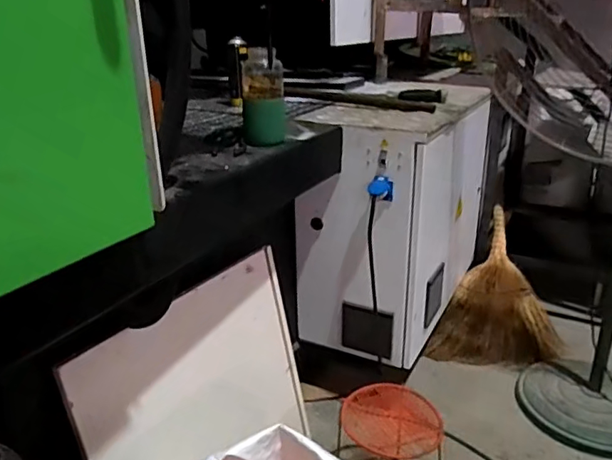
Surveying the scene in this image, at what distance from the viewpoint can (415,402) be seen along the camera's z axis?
46.49 inches

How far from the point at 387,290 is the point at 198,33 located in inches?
51.66

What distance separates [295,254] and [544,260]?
1.446 meters

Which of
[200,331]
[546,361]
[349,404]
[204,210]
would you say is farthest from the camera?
[546,361]

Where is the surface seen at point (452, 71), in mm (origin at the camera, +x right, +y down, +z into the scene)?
(615, -665, 2240)

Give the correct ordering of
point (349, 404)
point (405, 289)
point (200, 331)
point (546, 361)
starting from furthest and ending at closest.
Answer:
point (546, 361) > point (405, 289) > point (349, 404) > point (200, 331)

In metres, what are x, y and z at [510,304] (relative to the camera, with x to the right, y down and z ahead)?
(0.685, 0.248, 1.778)

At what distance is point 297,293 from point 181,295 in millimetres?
532

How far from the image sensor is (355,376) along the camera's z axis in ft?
4.913

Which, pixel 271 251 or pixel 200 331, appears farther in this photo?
pixel 271 251

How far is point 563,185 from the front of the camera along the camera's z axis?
219.8 centimetres

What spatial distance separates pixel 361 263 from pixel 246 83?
523 mm

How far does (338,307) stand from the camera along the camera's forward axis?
1.444 metres

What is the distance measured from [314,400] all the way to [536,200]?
54.07 inches

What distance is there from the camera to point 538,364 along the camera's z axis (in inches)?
65.13

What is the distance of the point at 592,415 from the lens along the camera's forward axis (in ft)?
4.671

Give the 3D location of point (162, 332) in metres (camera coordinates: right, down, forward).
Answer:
(-0.263, 0.188, 0.970)

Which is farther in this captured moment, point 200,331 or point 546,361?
point 546,361

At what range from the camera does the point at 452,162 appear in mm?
1444

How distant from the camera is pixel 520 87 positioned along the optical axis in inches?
85.79

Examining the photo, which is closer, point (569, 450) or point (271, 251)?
point (271, 251)

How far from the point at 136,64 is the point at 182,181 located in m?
0.274

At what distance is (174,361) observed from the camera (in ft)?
3.316
